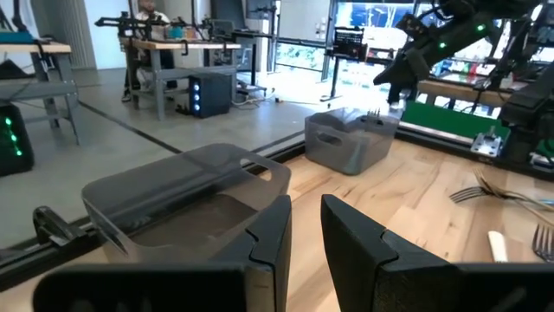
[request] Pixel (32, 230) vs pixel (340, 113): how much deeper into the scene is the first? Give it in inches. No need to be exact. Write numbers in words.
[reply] Thirty-one inches
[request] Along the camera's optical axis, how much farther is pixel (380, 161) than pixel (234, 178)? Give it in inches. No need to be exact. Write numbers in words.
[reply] Seven inches
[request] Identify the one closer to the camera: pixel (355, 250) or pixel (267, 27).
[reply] Pixel (355, 250)
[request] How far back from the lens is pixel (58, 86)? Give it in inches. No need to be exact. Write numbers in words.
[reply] Ninety inches
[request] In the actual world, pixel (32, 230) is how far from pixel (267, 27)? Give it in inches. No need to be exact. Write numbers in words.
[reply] One hundred forty-six inches
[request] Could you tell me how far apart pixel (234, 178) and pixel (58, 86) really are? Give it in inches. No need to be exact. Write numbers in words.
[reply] One hundred four inches
